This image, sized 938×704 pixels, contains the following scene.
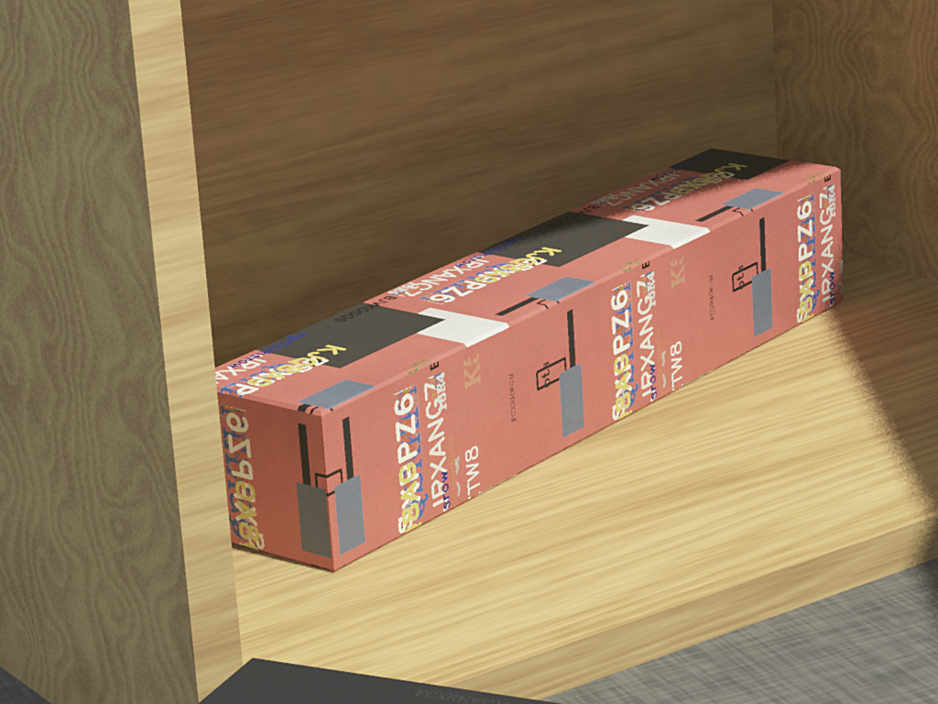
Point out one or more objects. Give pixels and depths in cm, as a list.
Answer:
- box (519, 352): 74.3 cm

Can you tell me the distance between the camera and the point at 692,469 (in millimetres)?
747

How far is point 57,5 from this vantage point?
1.940ft

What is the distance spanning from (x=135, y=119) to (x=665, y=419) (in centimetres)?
23.7

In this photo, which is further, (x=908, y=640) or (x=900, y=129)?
(x=900, y=129)

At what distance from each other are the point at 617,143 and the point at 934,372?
124 mm

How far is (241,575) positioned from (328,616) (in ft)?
0.10

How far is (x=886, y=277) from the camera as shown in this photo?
2.853 ft

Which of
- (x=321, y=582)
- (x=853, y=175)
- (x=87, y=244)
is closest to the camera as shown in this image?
(x=87, y=244)

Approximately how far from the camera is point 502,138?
853 mm

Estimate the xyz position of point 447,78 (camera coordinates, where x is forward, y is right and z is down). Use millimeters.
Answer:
(838, -6, -71)

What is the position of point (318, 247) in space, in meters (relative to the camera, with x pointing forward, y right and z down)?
(0.829, -0.039, -0.027)

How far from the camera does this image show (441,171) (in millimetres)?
845

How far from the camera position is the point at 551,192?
86.7cm

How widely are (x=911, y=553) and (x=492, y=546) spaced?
0.09m

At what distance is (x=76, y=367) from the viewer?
0.62 meters

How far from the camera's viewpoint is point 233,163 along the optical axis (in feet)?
2.65

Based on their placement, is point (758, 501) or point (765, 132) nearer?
point (758, 501)
